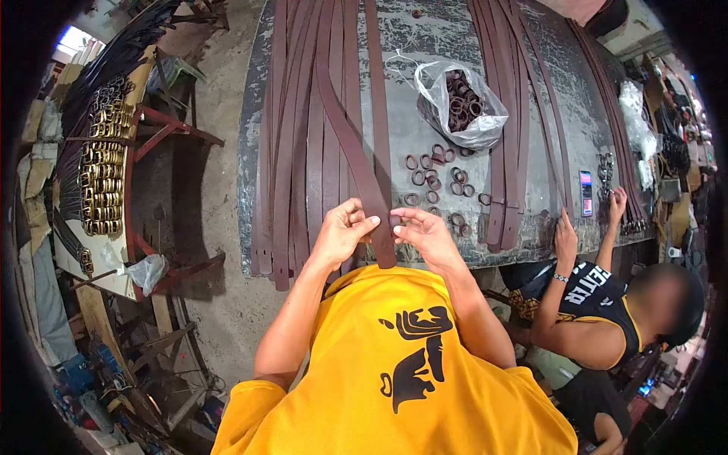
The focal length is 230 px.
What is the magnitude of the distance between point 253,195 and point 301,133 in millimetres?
184

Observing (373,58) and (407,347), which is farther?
(373,58)

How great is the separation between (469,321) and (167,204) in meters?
1.825

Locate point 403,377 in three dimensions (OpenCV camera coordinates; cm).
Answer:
(3.8, 15.5, 21.2)

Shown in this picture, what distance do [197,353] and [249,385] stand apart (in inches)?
64.81

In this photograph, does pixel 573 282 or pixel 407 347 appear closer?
pixel 407 347

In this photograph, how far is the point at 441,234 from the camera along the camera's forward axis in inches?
13.58

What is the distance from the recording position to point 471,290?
333mm

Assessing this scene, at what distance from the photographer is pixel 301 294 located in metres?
0.319

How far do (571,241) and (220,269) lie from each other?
67.45 inches

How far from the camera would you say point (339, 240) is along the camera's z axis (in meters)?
0.330

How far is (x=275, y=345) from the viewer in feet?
1.002

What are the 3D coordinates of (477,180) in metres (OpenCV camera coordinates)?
(0.269, -0.124, 0.523)

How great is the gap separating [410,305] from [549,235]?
1.689ft

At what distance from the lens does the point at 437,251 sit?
1.102 ft

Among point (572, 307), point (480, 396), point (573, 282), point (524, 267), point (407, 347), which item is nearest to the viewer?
point (480, 396)

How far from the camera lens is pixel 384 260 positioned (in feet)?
1.312

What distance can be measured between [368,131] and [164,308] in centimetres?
169.8

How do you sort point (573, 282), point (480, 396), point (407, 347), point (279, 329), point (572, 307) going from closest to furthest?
point (480, 396)
point (407, 347)
point (279, 329)
point (572, 307)
point (573, 282)

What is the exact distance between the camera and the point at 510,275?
0.709 metres

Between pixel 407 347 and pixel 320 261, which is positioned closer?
pixel 407 347

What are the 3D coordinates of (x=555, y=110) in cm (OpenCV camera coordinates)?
(60.4, -38.9, 49.2)

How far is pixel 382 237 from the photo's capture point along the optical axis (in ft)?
1.247
